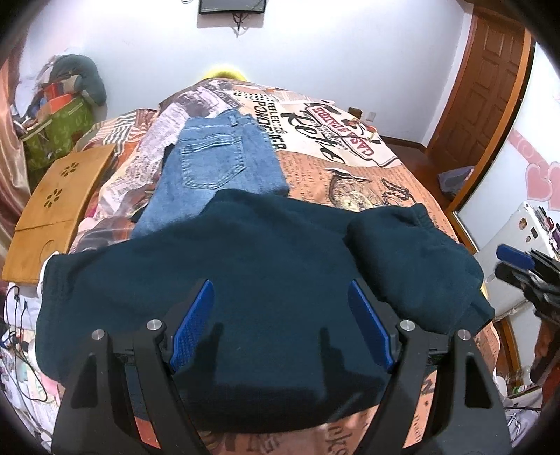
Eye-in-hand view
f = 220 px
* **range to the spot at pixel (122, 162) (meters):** 0.588
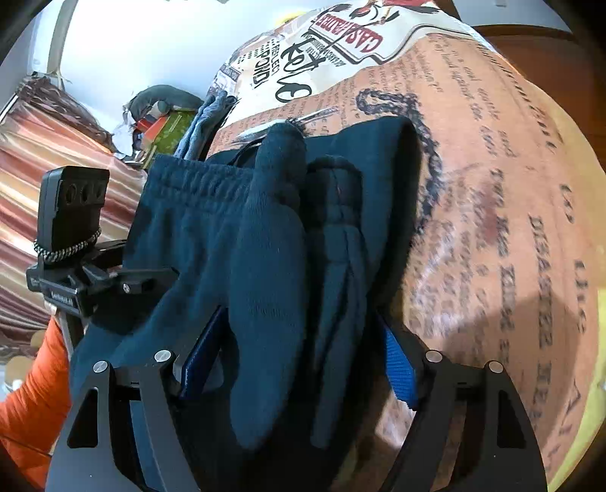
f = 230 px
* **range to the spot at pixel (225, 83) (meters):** 0.499
